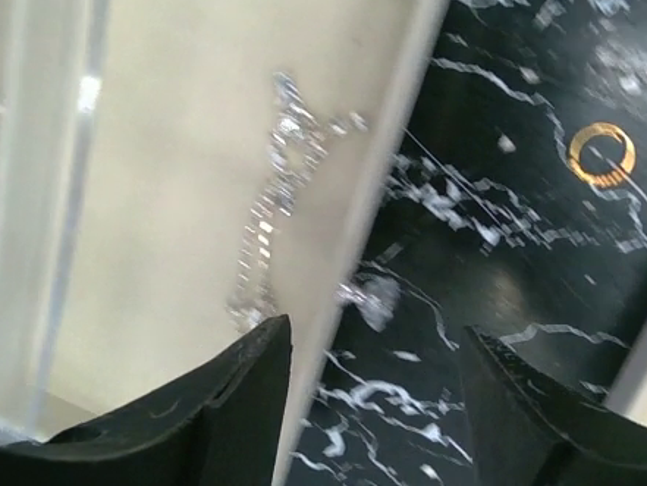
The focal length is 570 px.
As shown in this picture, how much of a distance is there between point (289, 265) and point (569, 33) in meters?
0.136

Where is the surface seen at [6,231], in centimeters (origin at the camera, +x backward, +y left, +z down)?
(-23.1, 12.1, -0.4)

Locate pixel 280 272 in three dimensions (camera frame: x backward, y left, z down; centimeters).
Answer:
(-22.6, 1.6, 1.2)

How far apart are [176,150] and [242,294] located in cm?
6.1

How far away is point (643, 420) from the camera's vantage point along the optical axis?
207mm

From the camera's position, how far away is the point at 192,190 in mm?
228

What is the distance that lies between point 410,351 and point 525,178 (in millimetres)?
92

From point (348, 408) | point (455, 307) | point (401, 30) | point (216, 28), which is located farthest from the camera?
point (348, 408)

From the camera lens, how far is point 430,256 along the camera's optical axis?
24.2 centimetres

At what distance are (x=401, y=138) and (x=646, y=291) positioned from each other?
0.115 metres

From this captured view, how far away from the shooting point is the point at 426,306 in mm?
247

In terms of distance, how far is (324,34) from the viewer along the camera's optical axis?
0.649ft

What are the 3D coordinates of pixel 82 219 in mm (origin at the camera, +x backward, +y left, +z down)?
(-248, 99, -10)

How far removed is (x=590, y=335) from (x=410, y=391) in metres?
0.084

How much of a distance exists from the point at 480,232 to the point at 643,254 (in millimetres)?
64

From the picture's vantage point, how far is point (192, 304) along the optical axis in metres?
0.242

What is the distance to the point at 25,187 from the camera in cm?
23.1

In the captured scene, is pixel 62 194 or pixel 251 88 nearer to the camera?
pixel 251 88

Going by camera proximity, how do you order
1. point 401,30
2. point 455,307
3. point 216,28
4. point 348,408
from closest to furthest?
point 401,30 → point 216,28 → point 455,307 → point 348,408

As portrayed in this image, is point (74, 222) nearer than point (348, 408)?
Yes

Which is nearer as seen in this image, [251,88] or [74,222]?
[251,88]

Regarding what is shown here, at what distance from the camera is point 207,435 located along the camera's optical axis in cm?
8.1

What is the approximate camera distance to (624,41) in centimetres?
19.8
